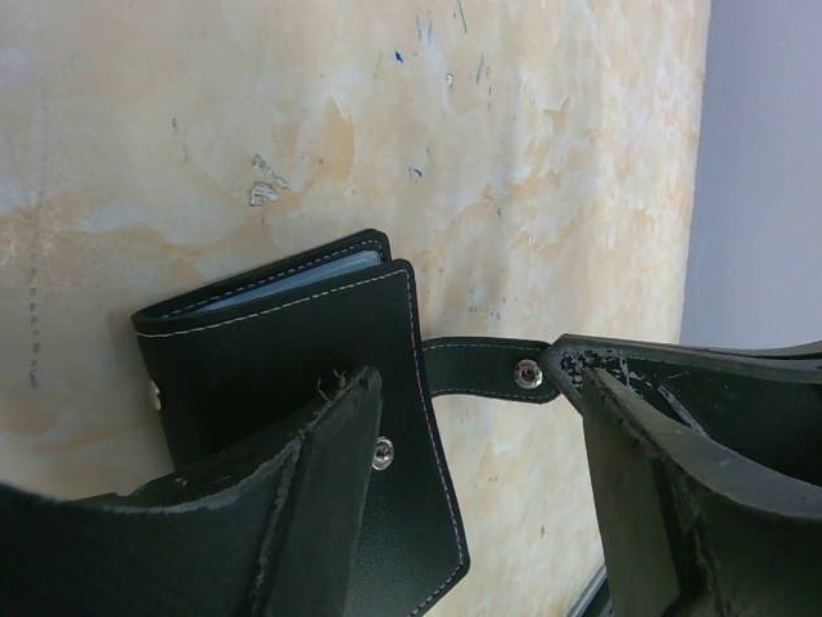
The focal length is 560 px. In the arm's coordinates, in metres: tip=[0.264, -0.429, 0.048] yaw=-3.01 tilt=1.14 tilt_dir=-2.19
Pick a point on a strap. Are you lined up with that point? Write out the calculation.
Strap: pixel (472, 363)
Spot straight below the gripper: (412, 368)
Gap right in the picture ≈ 0.026 m
Gap up in the picture ≈ -0.003 m
Picture right, in the arm's axes = (cos(yaw), sin(yaw)) = (cos(-3.01), sin(-3.01)) = (-0.991, -0.131)
Picture up, in the arm's axes = (-sin(yaw), cos(yaw)) = (0.131, -0.991)
Move = gap right × picture right + gap up × picture up = 0.026 × (-0.991, -0.131) + (-0.003) × (0.131, -0.991) = (-0.026, 0.000) m
New position = tip + move = (0.264, -0.429) + (-0.026, 0.000) = (0.238, -0.429) m
Length of the move = √((-0.026)² + 0.000²) = 0.026 m
Lined up (within 0.02 m)? 0.026 ≥ 0.02, so no
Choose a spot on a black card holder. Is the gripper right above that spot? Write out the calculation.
Black card holder: pixel (248, 352)
Spot straight below the gripper: (412, 368)
Gap right in the picture ≈ -0.050 m
Gap up in the picture ≈ 0.013 m
Picture right, in the arm's axes = (cos(yaw), sin(yaw)) = (cos(-3.01), sin(-3.01)) = (-0.991, -0.131)
Picture up, in the arm's axes = (-sin(yaw), cos(yaw)) = (0.131, -0.991)
Move = gap right × picture right + gap up × picture up = -0.050 × (-0.991, -0.131) + 0.013 × (0.131, -0.991) = (0.051, -0.006) m
New position = tip + move = (0.264, -0.429) + (0.051, -0.006) = (0.315, -0.435) m
Length of the move = √(0.051² + (-0.006)²) = 0.051 m
Lined up (within 0.02 m)? 0.051 ≥ 0.02, so no
